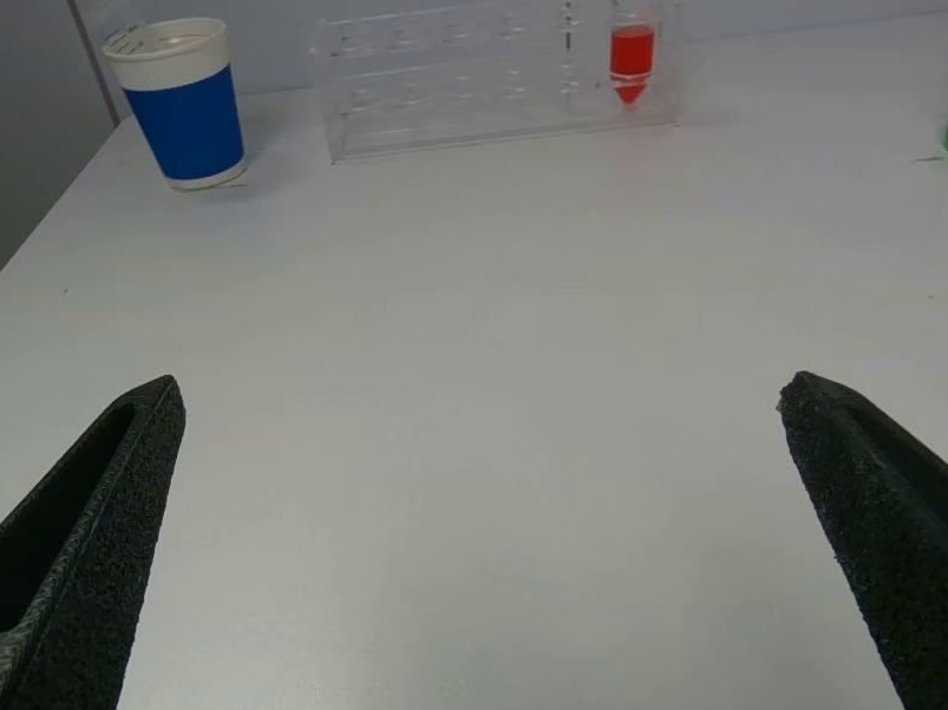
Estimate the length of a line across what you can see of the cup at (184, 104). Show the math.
Physical size ~ 6.6 cm
Edge pixels: (133, 112), (234, 97)
Size in pixels = sqrt((234 - 133)**2 + (112 - 97)**2) = 102 px
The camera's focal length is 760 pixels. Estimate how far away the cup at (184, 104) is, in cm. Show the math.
Distance = focal length * physical size / size in pixels = 760 * 6.6 / 102 = 49.2 cm
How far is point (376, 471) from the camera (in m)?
0.300
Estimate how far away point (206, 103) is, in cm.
49.9
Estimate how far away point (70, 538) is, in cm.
8.7
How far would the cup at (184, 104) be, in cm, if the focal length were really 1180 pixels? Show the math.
Distance = focal length * physical size / size in pixels = 1180 * 6.6 / 102 = 76.4 cm
